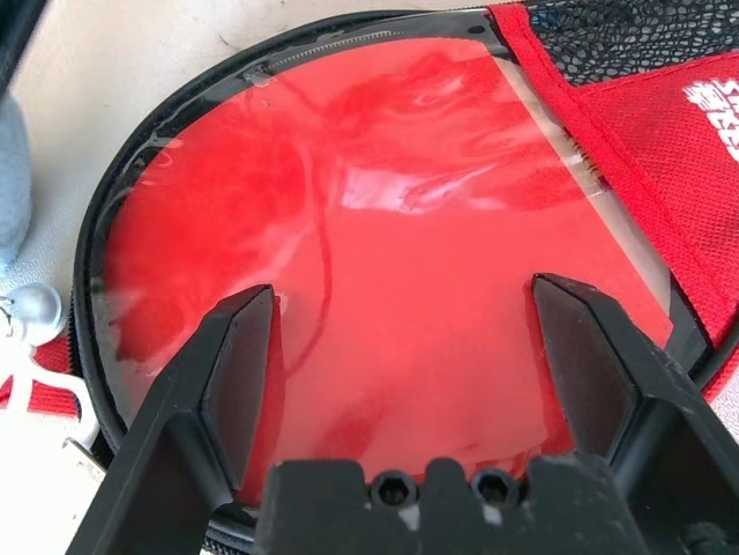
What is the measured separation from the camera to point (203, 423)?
0.258ft

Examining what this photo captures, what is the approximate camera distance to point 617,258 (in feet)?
0.438

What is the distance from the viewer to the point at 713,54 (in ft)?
0.496

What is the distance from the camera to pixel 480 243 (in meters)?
0.134

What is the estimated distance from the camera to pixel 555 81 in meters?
0.156

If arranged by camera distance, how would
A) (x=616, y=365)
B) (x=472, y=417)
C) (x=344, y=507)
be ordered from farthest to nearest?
(x=472, y=417) → (x=616, y=365) → (x=344, y=507)

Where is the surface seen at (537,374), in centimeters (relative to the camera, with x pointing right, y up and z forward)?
(4.3, -2.4, 11.7)

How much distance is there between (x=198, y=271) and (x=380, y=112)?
0.078 meters

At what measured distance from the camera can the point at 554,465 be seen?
2.38 inches

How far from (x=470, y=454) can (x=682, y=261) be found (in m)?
0.082

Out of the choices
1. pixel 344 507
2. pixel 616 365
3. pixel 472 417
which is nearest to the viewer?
pixel 344 507

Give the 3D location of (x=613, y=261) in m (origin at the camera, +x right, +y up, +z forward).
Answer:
(0.071, 0.005, 0.133)

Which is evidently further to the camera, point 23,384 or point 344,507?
point 23,384

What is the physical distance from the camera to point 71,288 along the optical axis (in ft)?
0.487

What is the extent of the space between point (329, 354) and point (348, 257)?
0.029 metres

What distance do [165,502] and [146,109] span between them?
166mm

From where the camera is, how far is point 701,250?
0.128 meters

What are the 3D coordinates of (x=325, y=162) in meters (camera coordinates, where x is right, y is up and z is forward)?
(-0.014, 0.038, 0.147)

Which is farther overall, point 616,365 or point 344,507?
point 616,365

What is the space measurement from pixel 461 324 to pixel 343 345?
0.033m

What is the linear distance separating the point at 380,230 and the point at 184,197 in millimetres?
65

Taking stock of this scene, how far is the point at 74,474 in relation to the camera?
0.123 meters

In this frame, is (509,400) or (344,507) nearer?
(344,507)
